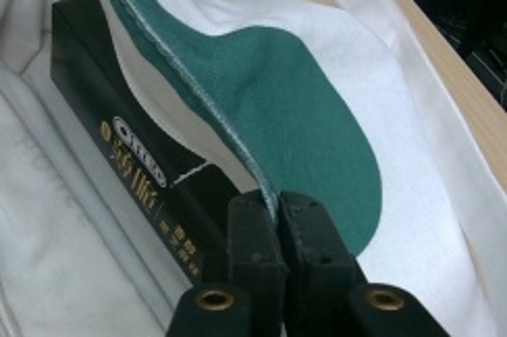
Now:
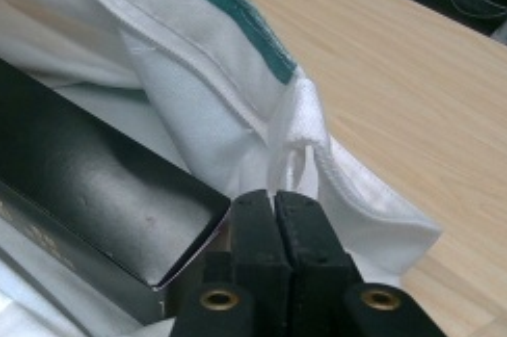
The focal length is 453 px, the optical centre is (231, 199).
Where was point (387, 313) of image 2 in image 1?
on the gripper
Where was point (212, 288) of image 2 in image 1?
on the gripper
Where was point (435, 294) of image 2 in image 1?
out of view
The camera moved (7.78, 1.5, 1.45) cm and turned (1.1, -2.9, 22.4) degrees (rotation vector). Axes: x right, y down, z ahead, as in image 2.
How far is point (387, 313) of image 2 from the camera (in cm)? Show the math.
Same point in image 1: it moves with the camera, so can't triangulate
Depth ≈ 6.7 cm
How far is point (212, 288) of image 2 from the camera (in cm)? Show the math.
Same point in image 1: it moves with the camera, so can't triangulate
Depth ≈ 7.4 cm
